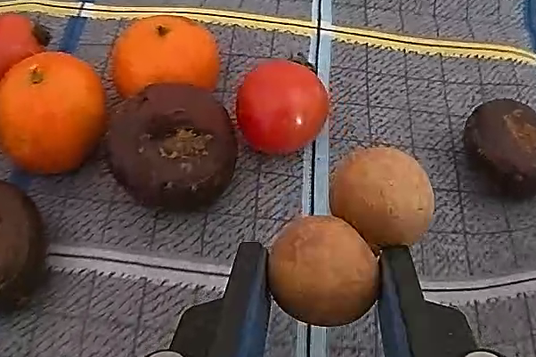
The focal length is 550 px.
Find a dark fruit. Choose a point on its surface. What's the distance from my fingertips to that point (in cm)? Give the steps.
Where the fingertips would meet: pixel (325, 264), depth ≈ 13.1 cm
Dark fruit: pixel (174, 149), depth ≈ 15.9 cm
Ahead = object depth - fingertip depth = 15.9 - 13.1 = 2.8 cm
Right of the fingertips ≈ -4.5 cm
Down from the fingertips ≈ -2.7 cm
Distance = √(ahead² + right² + down²) = √(2.8² + (-4.5)² + (-2.7)²) = 5.9 cm
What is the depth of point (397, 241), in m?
0.120
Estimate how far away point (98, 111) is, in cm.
16.9
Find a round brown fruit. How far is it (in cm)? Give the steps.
Pixel: (321, 262)
Opposite edges: (323, 216), (323, 325)
Apparent size = 325 - 216 = 109 px
True size ≈ 2.3 cm
Distance = focal length · true size / apparent size = 550 · 2.3 / 109 = 11.6 cm
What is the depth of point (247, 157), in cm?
19.0
